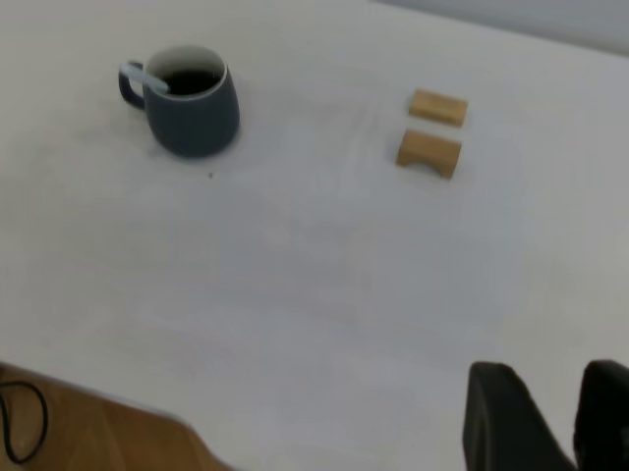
Looking at the cup, how wide is it?
A: 9.8 inches
B: 2.2 inches
C: 5.9 inches
D: 3.6 inches
D
How long is the flat block in reality?
A: 1.6 inches
B: 1.1 inches
C: 2.5 inches
D: 0.7 inches
C
Tell me the distance from the viewpoint to the flat block.
A: 54.9 inches
B: 114.3 inches
C: 12.7 inches
D: 26.4 inches
D
What's the range from the camera to the cup?
A: 12.4 inches
B: 22.7 inches
B
